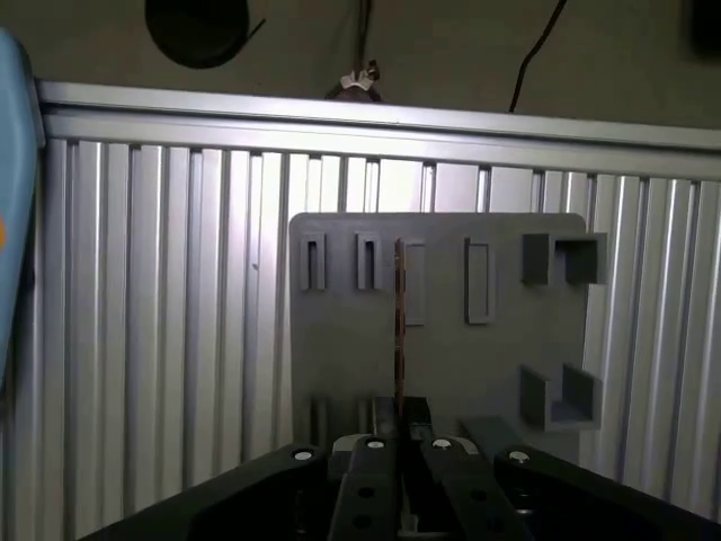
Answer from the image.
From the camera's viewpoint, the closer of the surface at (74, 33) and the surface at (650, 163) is the surface at (650, 163).
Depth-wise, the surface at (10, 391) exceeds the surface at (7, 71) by 4.3 centimeters.
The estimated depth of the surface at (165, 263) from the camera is 29.8 centimeters.
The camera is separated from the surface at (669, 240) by 32.2 centimeters.
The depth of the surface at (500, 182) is 31.1 centimeters.
